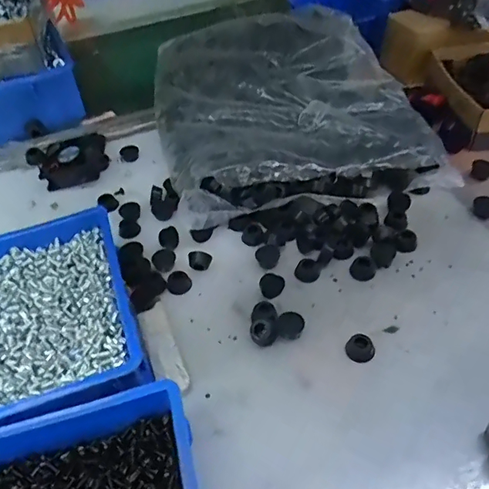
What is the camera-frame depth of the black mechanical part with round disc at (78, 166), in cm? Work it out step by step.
Opposite edges: (39, 176), (109, 157)
True span across the line of sight ~ 9.2 cm
Span in the image = sqrt((109 - 39)**2 + (176 - 157)**2) = 73 px
Focal length ~ 480 px
Depth = focal length * true span / span in the image = 480 * 9.2 / 73 = 60.5 cm
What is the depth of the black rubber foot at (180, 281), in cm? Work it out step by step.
Opposite edges: (166, 283), (192, 283)
True span across the line of sight ~ 2.6 cm
Span in the image = 192 - 166 = 26 px
Depth = focal length * true span / span in the image = 480 * 2.6 / 26 = 48.0 cm
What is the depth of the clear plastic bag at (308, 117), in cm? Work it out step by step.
Opposite edges: (171, 184), (441, 140)
True span across the line of sight ~ 35.3 cm
Span in the image = sqrt((441 - 171)**2 + (184 - 140)**2) = 274 px
Depth = focal length * true span / span in the image = 480 * 35.3 / 274 = 61.8 cm
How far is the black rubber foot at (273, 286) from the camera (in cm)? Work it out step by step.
Opposite edges: (270, 273), (270, 299)
True span across the line of sight ~ 2.6 cm
Span in the image = 299 - 273 = 26 px
Depth = focal length * true span / span in the image = 480 * 2.6 / 26 = 48.0 cm
